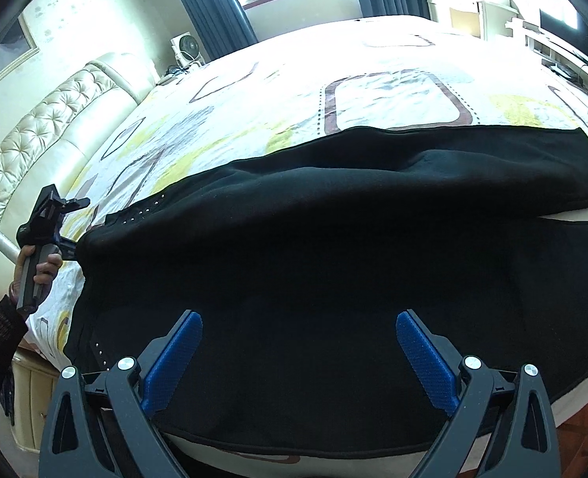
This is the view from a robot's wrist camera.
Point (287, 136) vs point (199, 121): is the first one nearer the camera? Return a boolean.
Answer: true
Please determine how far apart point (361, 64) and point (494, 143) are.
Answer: Around 35.1 cm.
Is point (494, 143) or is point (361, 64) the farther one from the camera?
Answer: Point (361, 64) is further away.
